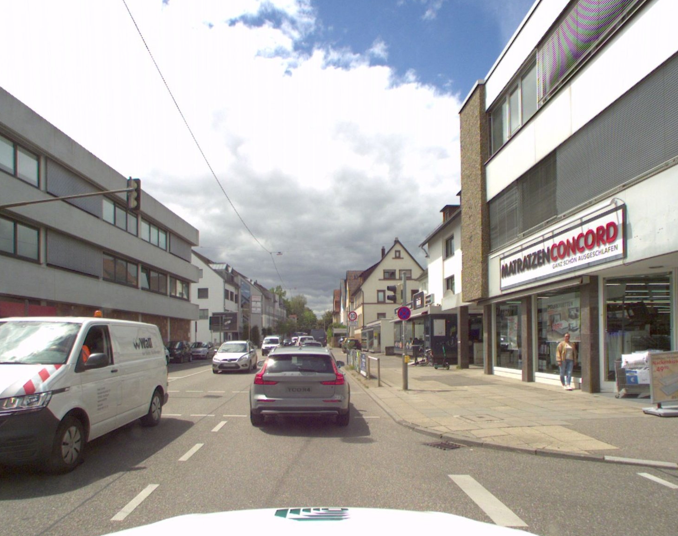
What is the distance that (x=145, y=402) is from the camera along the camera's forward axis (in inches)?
289

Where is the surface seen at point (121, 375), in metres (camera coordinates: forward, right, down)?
(6.43, -3.30, 1.60)

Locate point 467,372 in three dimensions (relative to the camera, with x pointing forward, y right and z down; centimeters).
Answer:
(1872, 525, 431)

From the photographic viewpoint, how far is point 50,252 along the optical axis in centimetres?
2238

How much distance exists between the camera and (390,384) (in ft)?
48.0

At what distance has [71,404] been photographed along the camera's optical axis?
5.02 meters

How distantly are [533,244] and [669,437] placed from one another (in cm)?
821

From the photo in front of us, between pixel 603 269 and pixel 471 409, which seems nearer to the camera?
pixel 471 409

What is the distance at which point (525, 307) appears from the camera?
14992 millimetres

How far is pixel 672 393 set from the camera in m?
8.32

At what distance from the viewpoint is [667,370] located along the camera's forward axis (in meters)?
8.35

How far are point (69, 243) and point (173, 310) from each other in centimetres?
1392

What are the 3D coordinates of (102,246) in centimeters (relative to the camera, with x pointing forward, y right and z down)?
(2657, -1428, -125)

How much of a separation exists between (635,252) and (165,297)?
32.4 metres

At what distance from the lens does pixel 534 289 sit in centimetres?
1398

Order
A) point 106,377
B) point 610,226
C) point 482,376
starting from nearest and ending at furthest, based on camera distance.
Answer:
point 106,377
point 610,226
point 482,376

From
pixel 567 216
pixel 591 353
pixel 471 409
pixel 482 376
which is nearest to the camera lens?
pixel 471 409

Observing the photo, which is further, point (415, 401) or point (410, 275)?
point (410, 275)

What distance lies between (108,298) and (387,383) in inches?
772

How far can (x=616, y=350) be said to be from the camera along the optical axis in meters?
12.3

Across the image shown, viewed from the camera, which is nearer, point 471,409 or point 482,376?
point 471,409

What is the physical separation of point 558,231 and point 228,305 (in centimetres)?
6434

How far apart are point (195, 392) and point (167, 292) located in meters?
26.8
